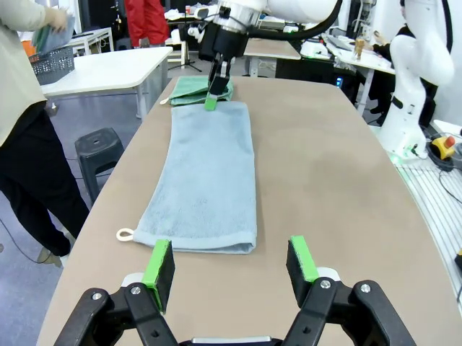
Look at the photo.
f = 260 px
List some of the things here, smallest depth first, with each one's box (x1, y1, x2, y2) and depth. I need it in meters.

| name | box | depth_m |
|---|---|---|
| light blue towel | [134, 102, 257, 254] | 0.429 |
| green towel | [168, 76, 234, 106] | 0.721 |
| gray plastic basket | [30, 47, 74, 85] | 0.930 |
| white table | [42, 47, 173, 119] | 0.987 |
| dark gray plastic stool | [75, 128, 124, 203] | 1.318 |
| white table | [326, 39, 395, 115] | 1.606 |
| white table | [244, 39, 301, 77] | 1.667 |
| white table | [66, 27, 114, 56] | 2.523 |

